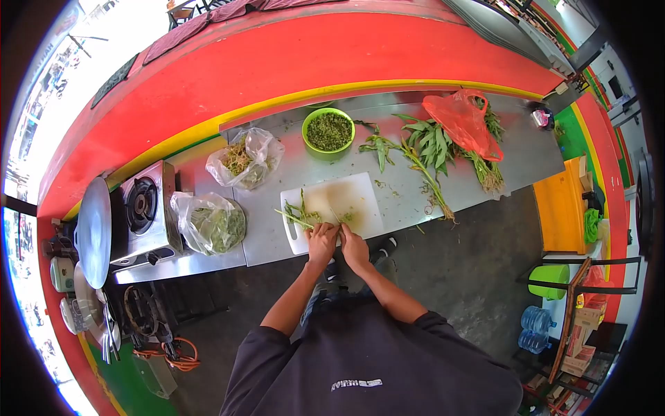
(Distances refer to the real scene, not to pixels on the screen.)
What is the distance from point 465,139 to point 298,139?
2.000 ft

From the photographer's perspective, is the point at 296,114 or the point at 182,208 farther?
the point at 296,114

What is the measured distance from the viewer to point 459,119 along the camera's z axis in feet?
2.156

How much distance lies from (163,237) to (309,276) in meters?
0.534

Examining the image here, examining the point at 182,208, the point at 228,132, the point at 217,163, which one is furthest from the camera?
the point at 228,132

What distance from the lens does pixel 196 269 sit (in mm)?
646

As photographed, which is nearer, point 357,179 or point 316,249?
point 316,249

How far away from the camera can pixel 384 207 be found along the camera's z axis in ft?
2.291

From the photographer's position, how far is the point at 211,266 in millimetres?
655

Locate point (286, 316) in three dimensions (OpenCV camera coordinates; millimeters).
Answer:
(-95, 235, 411)

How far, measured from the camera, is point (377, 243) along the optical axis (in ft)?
4.772

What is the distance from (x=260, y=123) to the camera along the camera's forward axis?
2.458 ft

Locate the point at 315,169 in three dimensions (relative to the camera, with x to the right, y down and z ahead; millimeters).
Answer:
(-51, -135, 720)

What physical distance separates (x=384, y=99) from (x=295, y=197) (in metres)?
0.535

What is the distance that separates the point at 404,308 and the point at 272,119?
76.1 cm

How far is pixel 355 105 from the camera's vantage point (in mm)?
783

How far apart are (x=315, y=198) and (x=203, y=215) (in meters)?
0.382

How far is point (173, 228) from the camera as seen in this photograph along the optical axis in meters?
0.620

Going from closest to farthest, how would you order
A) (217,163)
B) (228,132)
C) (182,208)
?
(182,208) < (217,163) < (228,132)

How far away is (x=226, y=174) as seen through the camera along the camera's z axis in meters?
0.642

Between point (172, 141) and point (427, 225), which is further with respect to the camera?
point (427, 225)

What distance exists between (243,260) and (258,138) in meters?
0.415

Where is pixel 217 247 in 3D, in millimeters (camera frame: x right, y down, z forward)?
(-384, 132, 643)
